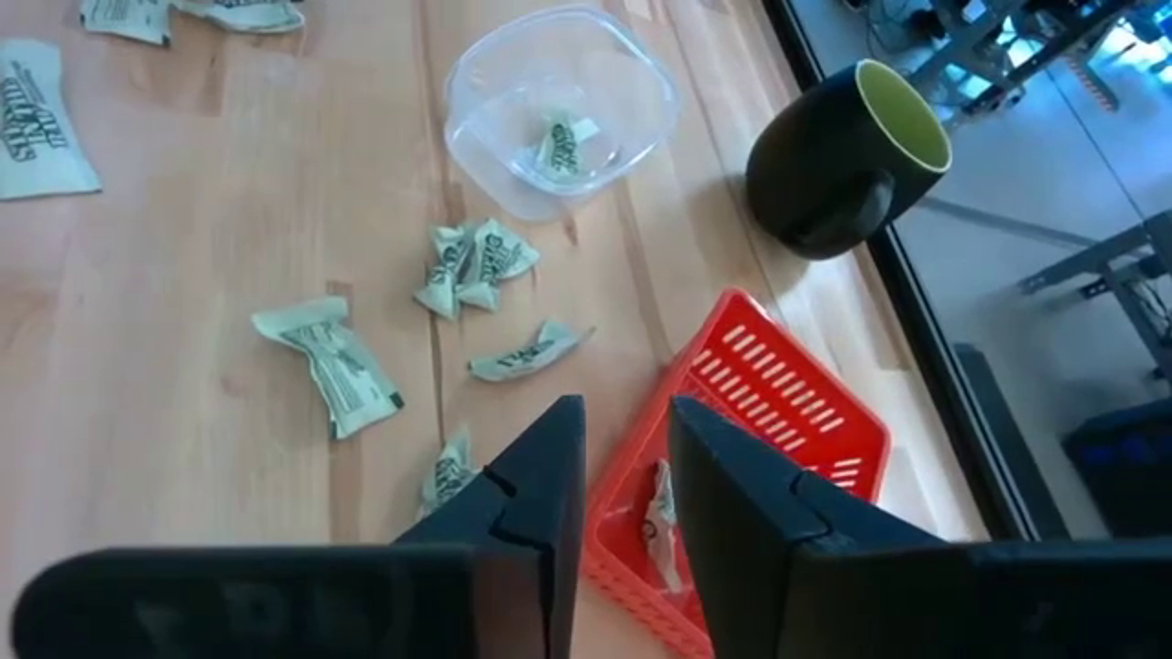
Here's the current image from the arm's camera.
1. Tell me how wide the mug is. In mm, please. Tell me briefly.
Edge to edge, the mug spans 129 mm.
2. Checking: how far is the red basket from my camera right now? In mm, please. Tell me briefly.
The depth of the red basket is 310 mm.
